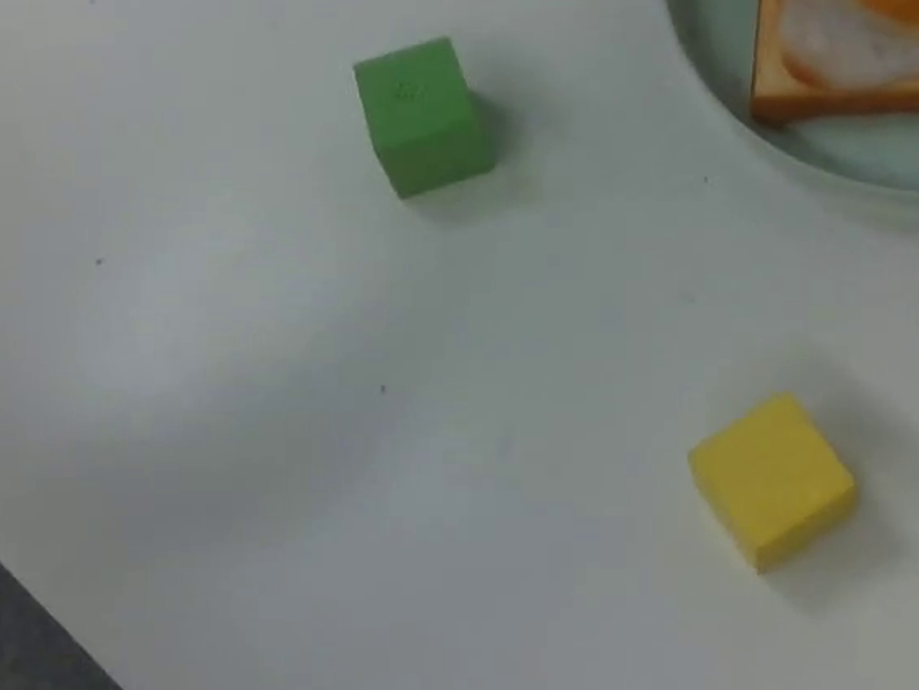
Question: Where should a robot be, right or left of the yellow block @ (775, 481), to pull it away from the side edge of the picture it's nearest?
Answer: Left

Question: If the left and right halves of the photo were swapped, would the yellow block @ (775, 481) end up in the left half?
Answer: Yes

